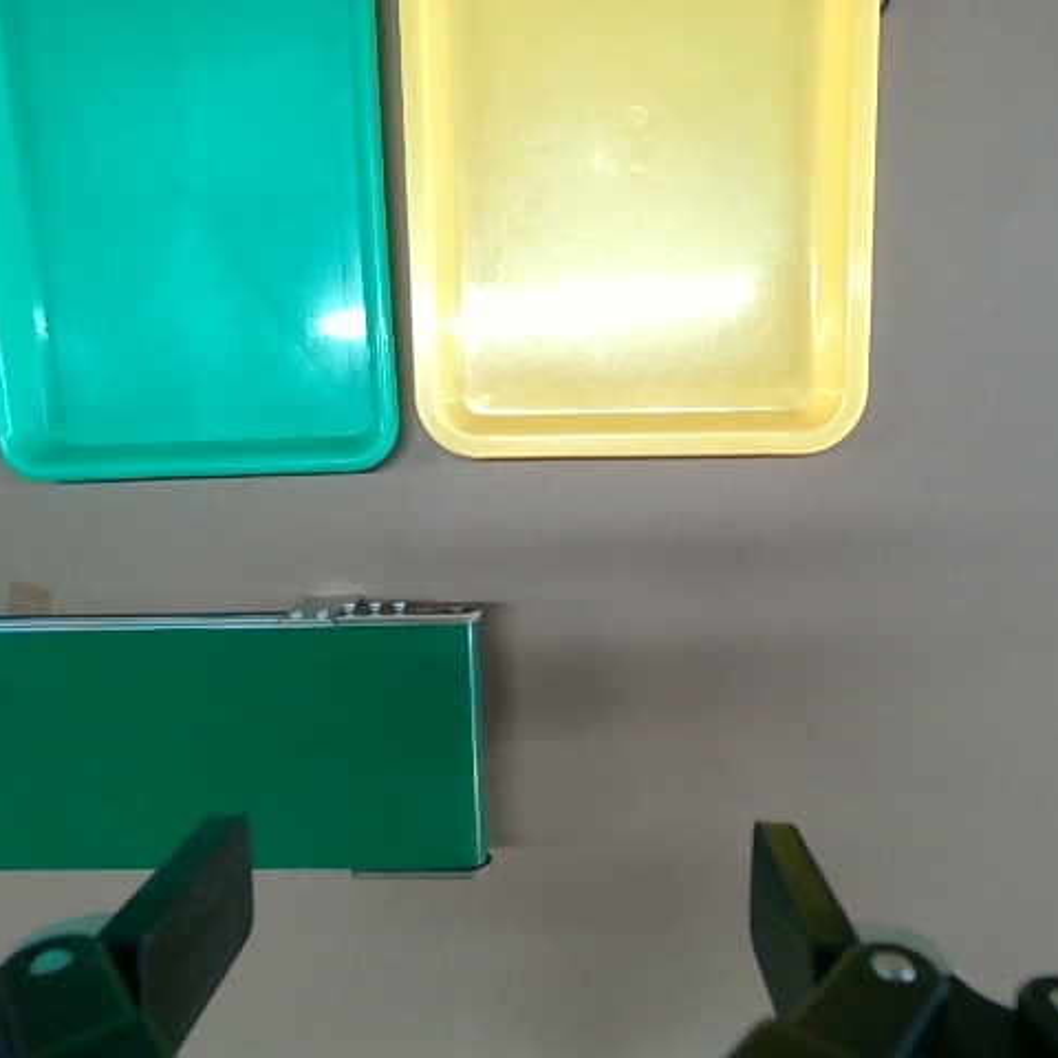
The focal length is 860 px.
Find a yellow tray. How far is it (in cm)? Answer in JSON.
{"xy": [640, 175], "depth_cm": 50.6}
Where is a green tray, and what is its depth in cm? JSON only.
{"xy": [170, 159], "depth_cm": 51.4}
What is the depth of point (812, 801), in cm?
55.9
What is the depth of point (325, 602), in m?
0.522
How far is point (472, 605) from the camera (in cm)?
54.9
